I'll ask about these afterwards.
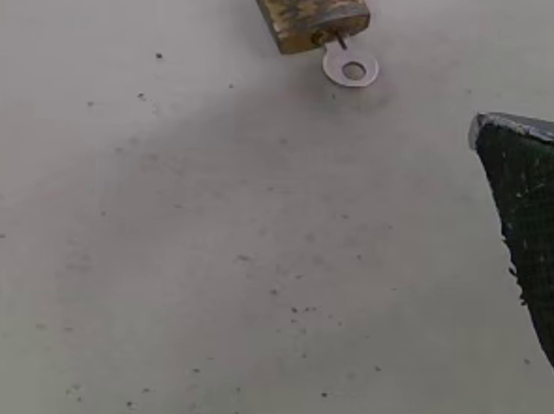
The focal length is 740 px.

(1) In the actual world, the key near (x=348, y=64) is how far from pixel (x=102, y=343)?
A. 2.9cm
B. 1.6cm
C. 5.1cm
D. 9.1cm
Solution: D.
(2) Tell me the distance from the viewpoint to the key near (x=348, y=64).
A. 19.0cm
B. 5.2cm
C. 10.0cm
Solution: A.
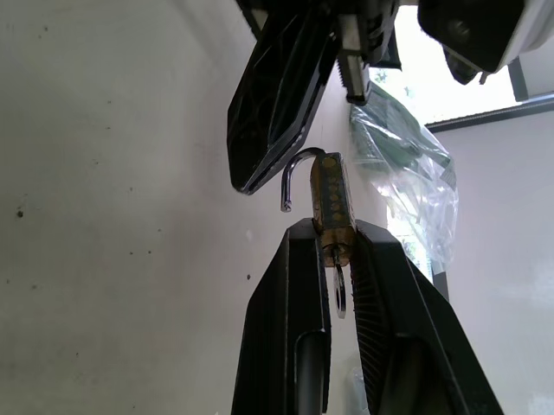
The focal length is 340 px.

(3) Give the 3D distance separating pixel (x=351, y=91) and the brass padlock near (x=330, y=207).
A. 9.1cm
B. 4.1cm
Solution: A.
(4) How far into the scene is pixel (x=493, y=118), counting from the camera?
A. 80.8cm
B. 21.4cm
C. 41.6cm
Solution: A.
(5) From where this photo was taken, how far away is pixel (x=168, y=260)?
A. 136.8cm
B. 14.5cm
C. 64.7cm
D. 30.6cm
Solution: B.
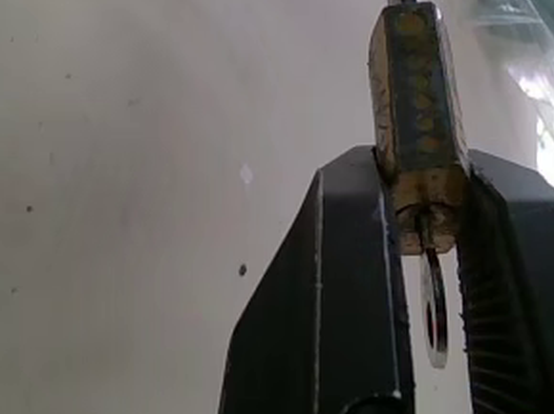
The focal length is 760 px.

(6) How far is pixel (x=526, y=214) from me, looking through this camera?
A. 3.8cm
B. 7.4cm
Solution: B.
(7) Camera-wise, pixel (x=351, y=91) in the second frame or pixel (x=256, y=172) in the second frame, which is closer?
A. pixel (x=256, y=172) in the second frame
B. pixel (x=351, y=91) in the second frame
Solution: A.
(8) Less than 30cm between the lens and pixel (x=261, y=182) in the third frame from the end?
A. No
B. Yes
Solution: B.
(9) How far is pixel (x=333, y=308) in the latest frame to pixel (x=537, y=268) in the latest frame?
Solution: 1.9cm
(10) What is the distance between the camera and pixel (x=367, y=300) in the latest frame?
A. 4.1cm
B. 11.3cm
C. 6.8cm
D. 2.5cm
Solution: C.
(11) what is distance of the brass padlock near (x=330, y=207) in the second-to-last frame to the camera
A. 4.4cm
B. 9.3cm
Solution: B.
